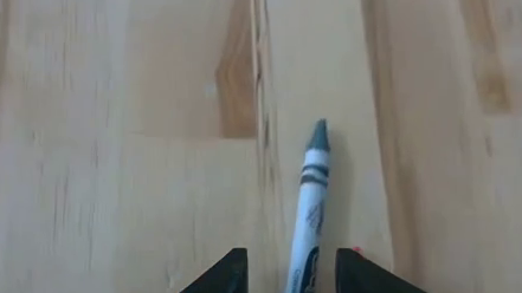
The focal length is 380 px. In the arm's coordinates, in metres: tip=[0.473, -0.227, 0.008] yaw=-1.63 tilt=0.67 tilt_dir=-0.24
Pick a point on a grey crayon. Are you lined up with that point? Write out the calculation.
Grey crayon: at (307, 241)
Where the gripper would land if it went straight down: (292, 270)
Offset right in the picture ≈ 0.005 m
Offset up in the picture ≈ 0.009 m
Picture right, in the arm's axes = (cos(yaw), sin(yaw)) = (cos(-1.63), sin(-1.63)) = (-0.059, -0.998)
Picture up, in the arm's axes = (-sin(yaw), cos(yaw)) = (0.998, -0.059)
Move = offset right × picture right + offset up × picture up = 0.005 × (-0.059, -0.998) + 0.009 × (0.998, -0.059) = (0.009, -0.006) m
Goal = tip + move = (0.473, -0.227) + (0.009, -0.006) = (0.482, -0.233) m
Distance to move = √(0.009² + (-0.006)²) = 0.011 m
Lined up (within 0.02 m)? 0.011 < 0.02, so yes
